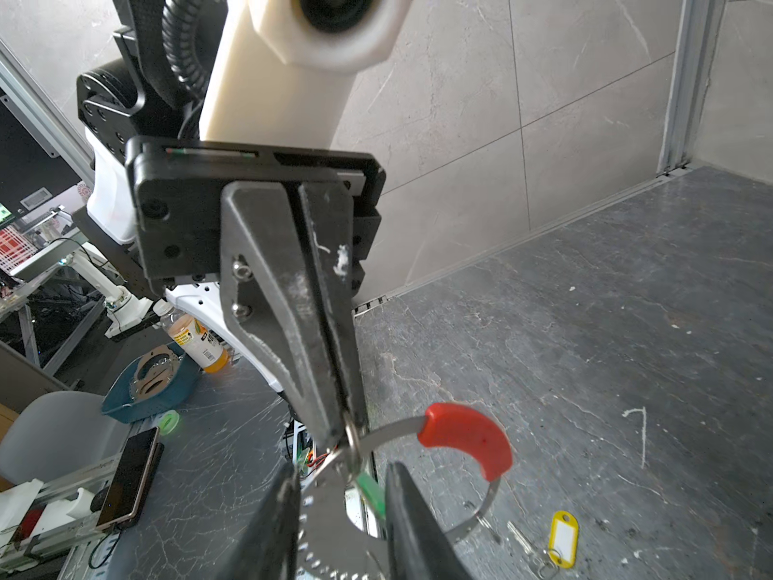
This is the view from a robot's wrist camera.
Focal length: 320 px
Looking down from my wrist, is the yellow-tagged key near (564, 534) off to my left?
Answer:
nope
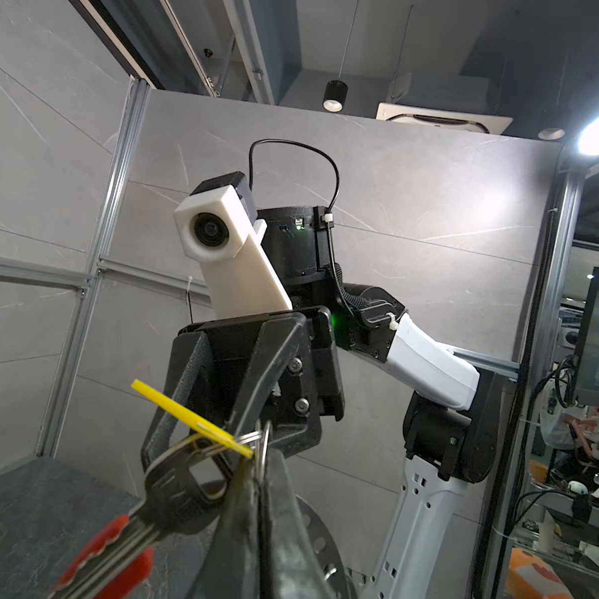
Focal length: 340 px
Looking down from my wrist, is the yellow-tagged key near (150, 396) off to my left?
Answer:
yep
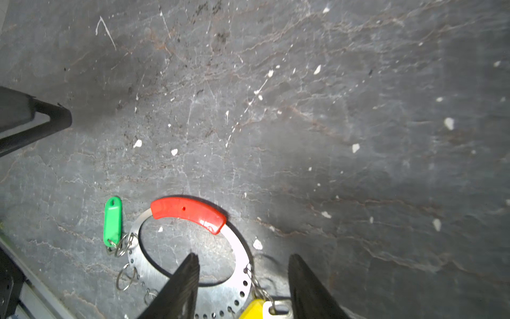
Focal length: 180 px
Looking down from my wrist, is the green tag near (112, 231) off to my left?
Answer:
yep
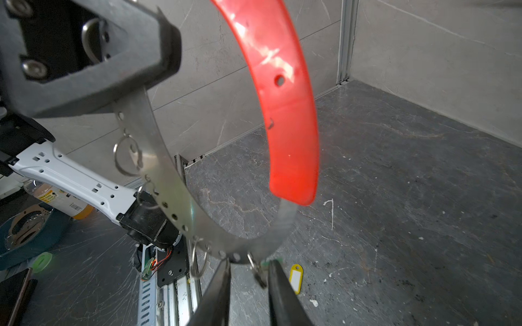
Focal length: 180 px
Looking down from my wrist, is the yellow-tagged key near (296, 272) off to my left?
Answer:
nope
